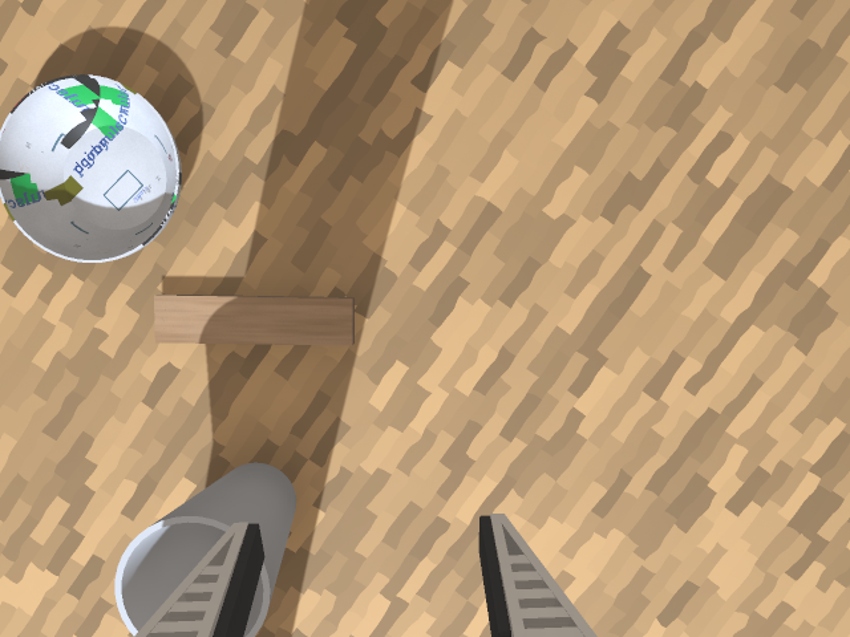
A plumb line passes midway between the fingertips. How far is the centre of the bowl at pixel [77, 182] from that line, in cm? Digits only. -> 20.0
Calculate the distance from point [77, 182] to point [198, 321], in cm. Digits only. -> 10.7
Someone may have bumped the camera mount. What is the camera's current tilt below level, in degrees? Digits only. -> 85
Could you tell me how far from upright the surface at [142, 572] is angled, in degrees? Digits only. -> 6
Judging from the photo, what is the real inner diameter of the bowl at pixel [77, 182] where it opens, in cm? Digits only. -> 9.5
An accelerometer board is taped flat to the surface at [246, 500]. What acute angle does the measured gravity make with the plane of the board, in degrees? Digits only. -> 6
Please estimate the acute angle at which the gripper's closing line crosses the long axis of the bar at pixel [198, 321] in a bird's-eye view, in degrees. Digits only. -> 2
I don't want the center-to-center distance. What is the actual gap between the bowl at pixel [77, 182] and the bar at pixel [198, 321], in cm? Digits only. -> 2.7
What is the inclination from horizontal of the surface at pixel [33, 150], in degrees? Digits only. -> 54
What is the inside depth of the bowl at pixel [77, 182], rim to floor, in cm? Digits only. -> 2.8
